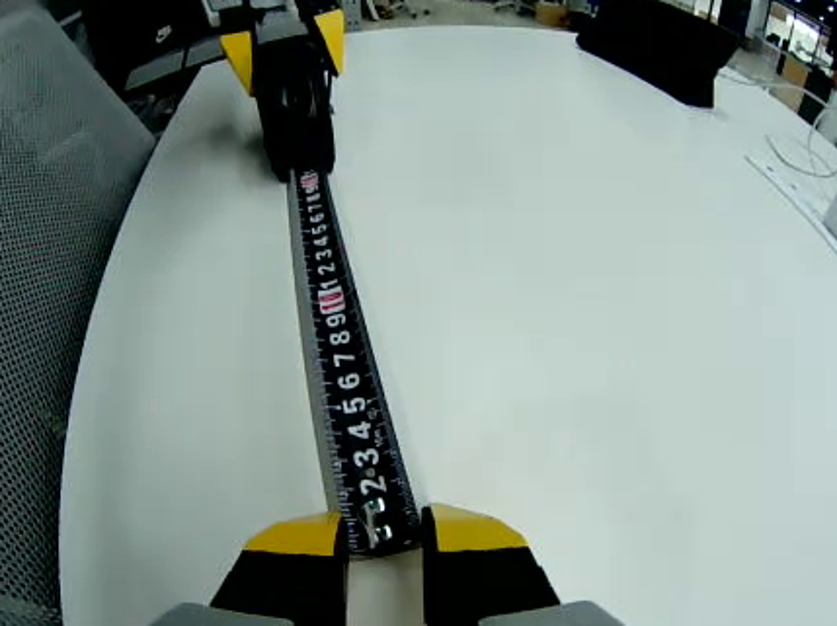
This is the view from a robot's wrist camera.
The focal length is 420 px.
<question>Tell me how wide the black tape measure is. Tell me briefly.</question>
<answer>The span of the black tape measure from edge to edge is 27mm.</answer>
